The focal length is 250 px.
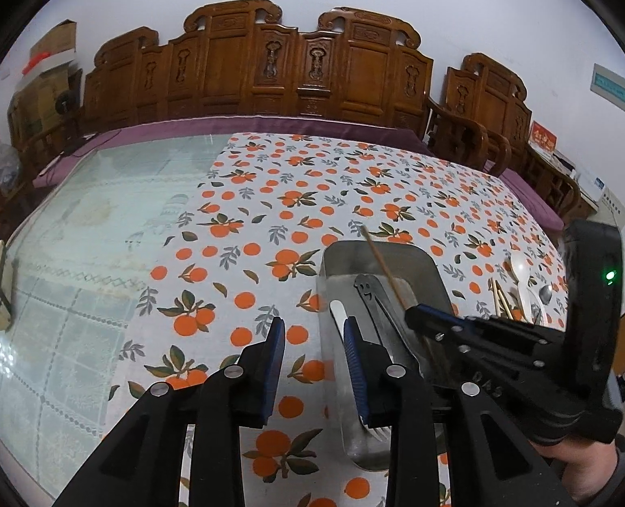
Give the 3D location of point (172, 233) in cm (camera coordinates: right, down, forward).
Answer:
(-19.4, -2.9, 30.7)

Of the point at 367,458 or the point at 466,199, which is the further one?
the point at 466,199

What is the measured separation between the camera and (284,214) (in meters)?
0.358

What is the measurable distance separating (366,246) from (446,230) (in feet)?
0.698

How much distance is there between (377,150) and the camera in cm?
59.0

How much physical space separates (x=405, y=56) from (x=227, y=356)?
4.680 feet

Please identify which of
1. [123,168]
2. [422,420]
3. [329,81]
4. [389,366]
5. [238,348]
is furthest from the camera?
[329,81]

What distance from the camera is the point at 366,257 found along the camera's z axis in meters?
0.272

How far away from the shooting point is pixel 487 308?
276 mm

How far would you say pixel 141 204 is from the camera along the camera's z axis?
1.172 ft

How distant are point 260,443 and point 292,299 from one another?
0.491 feet

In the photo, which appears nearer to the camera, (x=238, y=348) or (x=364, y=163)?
(x=238, y=348)

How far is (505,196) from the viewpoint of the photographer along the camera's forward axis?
1.834ft

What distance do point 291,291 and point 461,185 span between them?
526 millimetres

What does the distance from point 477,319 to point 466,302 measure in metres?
0.149

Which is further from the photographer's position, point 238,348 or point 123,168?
point 123,168

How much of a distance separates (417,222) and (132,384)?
446 mm

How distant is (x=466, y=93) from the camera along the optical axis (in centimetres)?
98.8

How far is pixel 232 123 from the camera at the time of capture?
0.962m

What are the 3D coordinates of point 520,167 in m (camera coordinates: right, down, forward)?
(1.377, -0.588, 1.153)

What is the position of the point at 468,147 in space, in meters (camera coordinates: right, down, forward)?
(0.573, -0.399, 0.732)

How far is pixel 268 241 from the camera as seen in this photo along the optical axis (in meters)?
0.316

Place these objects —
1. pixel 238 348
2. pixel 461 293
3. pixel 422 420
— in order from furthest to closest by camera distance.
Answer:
pixel 461 293 → pixel 238 348 → pixel 422 420
